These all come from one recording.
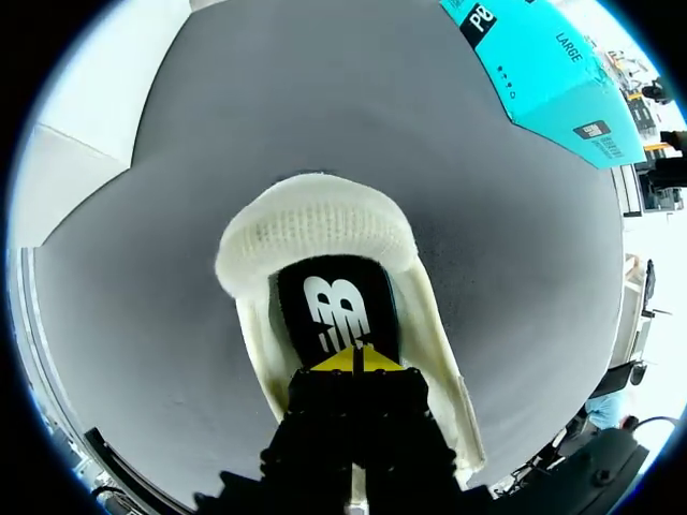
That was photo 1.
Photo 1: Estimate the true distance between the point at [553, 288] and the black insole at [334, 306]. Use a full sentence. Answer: The straight-line distance between the point at [553, 288] and the black insole at [334, 306] is 27.0 cm.
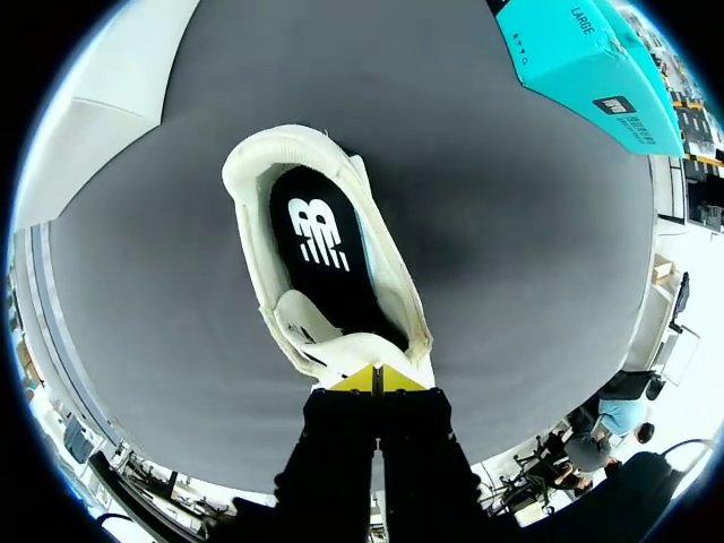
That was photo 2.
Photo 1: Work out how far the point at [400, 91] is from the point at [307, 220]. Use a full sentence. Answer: Measured in 3D, the distance from the point at [400, 91] to the point at [307, 220] is 16.0 cm.
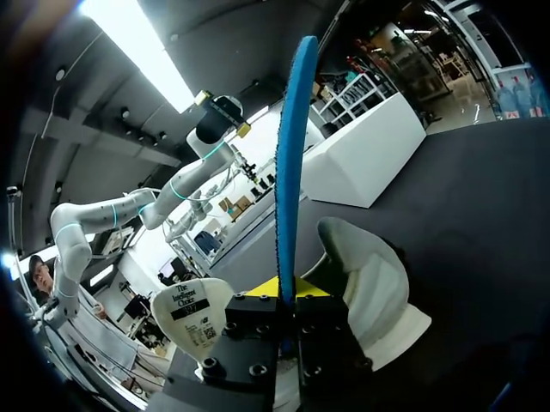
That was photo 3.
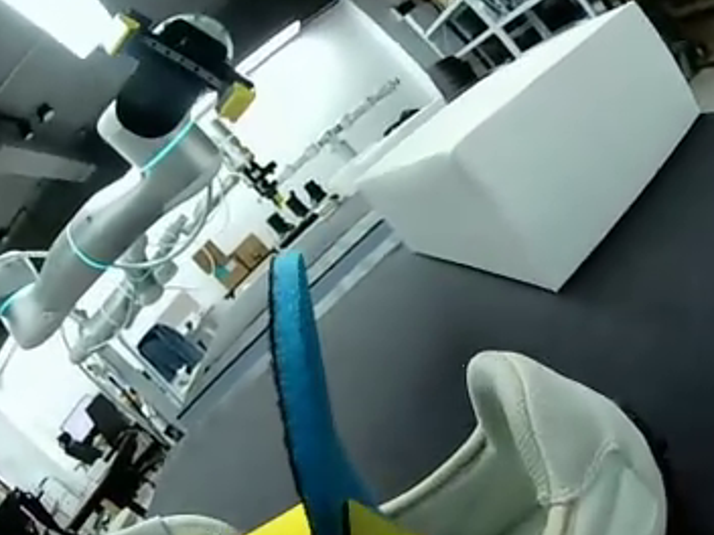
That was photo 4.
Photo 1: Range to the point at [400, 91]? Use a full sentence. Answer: Looking through the camera, the point at [400, 91] is about 15.4 cm away.
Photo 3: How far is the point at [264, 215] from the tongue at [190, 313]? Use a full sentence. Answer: Taking depth into account, the point at [264, 215] and the tongue at [190, 313] are 115.0 cm apart.
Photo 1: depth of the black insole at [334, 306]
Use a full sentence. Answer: The distance from the camera to the black insole at [334, 306] is 12.6 cm.
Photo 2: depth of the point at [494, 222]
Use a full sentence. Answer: The point at [494, 222] lies at roughly 21.5 cm from the camera.
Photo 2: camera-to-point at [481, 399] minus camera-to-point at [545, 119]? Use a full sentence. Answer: Taking the point at [545, 119] as the reference, the point at [481, 399] is farther away by 10.6 cm.
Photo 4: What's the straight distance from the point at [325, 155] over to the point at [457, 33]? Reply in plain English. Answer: Straight-line distance, the point at [325, 155] to the point at [457, 33]: 221.9 cm.
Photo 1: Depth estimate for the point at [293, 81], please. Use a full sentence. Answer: Looking through the camera, the point at [293, 81] is about 13.6 cm away.
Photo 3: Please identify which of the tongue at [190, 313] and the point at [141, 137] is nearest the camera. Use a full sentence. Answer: In the comparison between the tongue at [190, 313] and the point at [141, 137], the closer to the camera is the tongue at [190, 313].
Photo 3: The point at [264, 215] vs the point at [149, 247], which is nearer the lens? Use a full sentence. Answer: Depth-wise, of the point at [264, 215] and the point at [149, 247], the nearer is the point at [264, 215].
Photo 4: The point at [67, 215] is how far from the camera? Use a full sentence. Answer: Looking through the camera, the point at [67, 215] is about 422.6 cm away.
